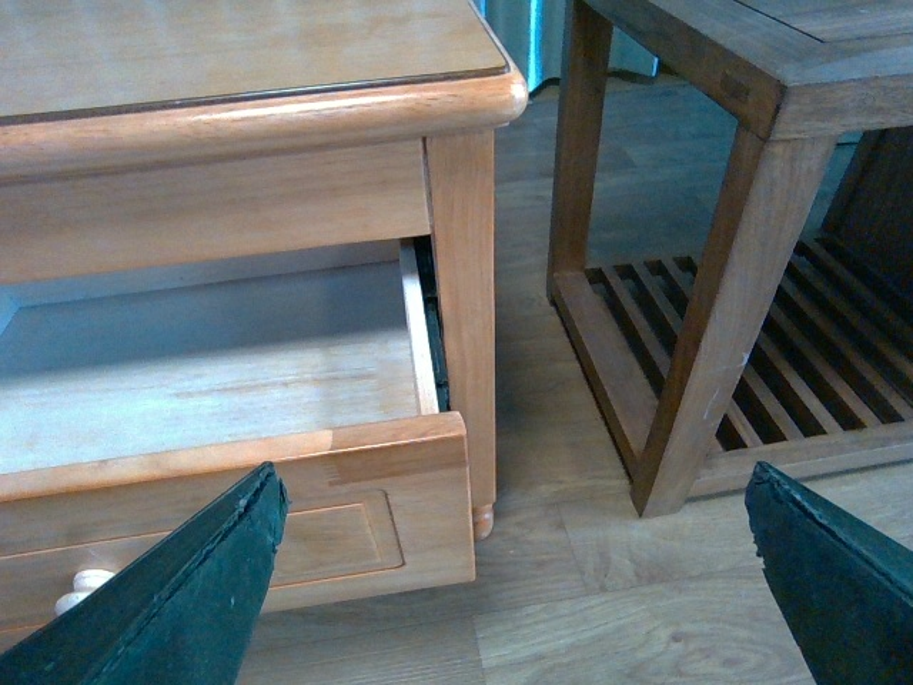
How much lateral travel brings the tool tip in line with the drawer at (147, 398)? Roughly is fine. left by 23 centimetres
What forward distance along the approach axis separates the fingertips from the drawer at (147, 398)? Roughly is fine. 26 centimetres
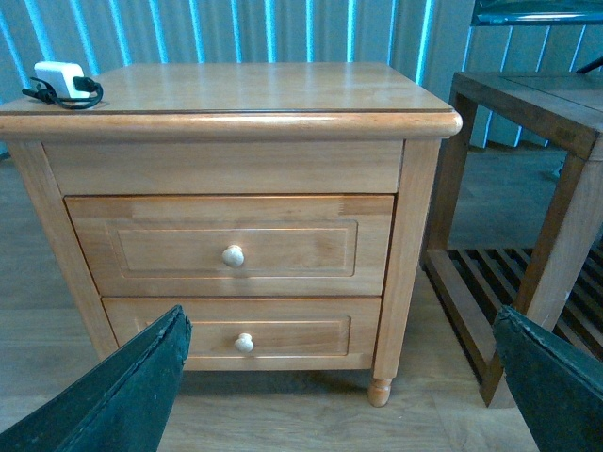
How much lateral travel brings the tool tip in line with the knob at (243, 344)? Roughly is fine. left by 9 centimetres
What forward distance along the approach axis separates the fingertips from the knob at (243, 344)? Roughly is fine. 29 centimetres
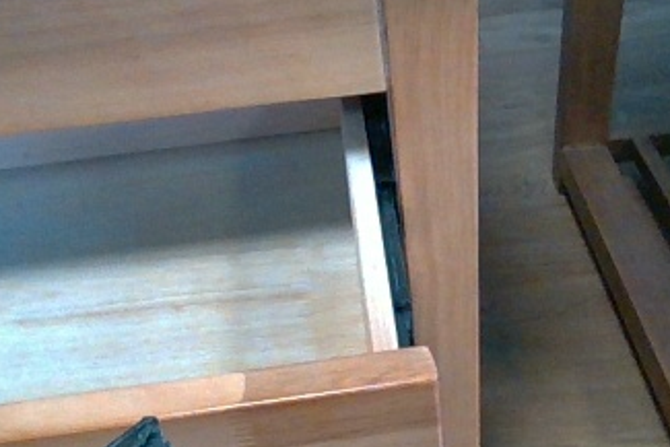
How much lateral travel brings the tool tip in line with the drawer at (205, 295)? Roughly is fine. left by 12 centimetres
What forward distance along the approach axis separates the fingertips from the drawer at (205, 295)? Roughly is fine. 27 centimetres
